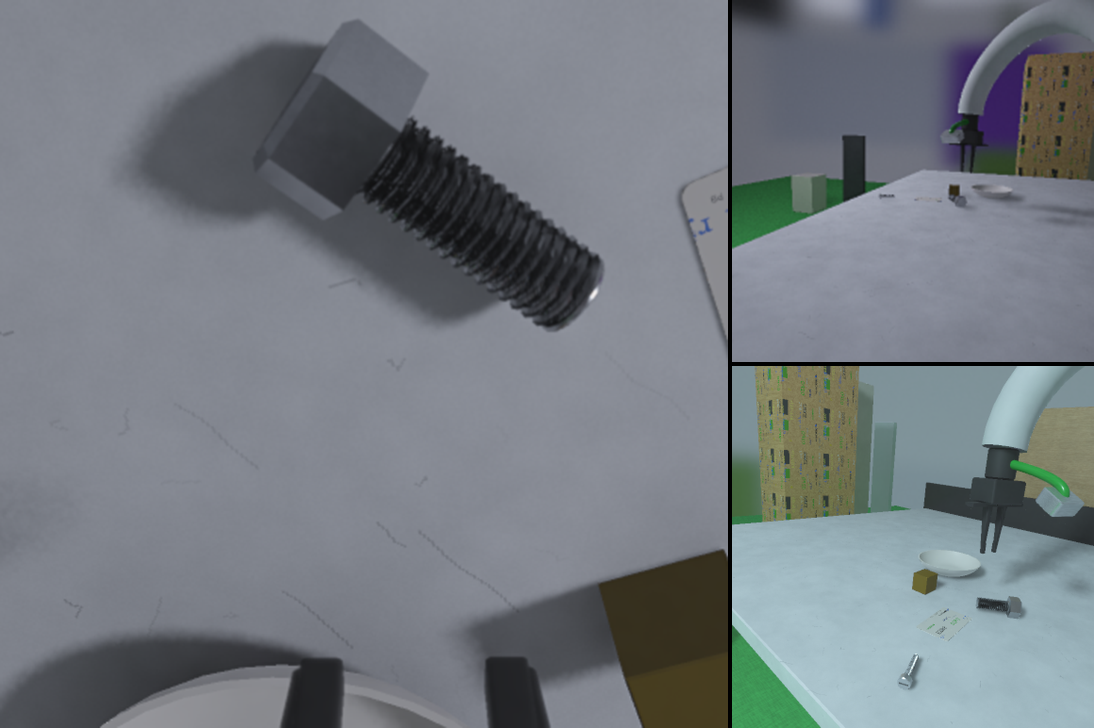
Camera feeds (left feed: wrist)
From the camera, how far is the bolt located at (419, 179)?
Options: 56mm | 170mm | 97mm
170mm

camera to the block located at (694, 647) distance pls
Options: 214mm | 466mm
214mm

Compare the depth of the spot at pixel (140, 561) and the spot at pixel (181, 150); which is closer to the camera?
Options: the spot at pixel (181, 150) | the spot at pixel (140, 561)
the spot at pixel (181, 150)

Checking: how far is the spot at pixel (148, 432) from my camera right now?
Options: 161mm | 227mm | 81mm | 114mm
227mm

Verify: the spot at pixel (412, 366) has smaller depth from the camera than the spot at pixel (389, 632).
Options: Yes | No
Yes

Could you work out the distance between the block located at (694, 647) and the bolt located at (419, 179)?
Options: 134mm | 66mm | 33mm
134mm

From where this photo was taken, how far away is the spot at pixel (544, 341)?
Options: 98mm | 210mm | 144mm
210mm

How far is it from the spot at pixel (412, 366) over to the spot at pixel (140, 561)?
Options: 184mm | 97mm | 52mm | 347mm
97mm

